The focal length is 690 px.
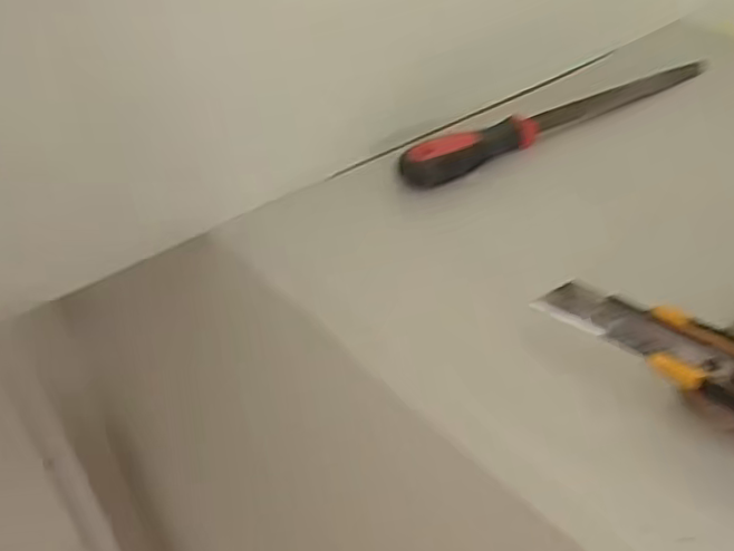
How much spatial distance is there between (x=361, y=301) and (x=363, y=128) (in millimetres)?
299

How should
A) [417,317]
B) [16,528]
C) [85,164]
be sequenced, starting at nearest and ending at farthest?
[417,317] → [85,164] → [16,528]

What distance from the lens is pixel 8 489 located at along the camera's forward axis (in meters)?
1.243

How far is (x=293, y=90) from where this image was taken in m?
0.597

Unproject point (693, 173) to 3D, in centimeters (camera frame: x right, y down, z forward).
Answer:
(21.0, -6.6, 44.4)

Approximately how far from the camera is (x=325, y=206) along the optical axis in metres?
0.411

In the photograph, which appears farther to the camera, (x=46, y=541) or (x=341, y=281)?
(x=46, y=541)

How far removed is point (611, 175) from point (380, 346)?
217mm

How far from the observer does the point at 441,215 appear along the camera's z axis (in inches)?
16.24

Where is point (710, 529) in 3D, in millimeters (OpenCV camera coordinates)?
(129, 96, 260)

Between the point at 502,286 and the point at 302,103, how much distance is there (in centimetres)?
31.2

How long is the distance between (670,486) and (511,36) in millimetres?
416

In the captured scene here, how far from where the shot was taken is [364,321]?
333 mm

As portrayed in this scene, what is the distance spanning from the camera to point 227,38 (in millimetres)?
579

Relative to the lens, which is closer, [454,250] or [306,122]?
[454,250]

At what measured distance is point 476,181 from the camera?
1.439 ft

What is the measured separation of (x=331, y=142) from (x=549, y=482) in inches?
15.79

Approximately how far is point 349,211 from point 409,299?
0.086 m

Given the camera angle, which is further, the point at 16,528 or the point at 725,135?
the point at 16,528

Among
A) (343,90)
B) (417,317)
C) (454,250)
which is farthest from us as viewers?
(343,90)

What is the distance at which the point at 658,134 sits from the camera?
470 millimetres

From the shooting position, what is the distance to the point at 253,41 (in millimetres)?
586

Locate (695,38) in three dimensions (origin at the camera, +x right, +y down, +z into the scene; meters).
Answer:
(0.286, -0.206, 0.601)
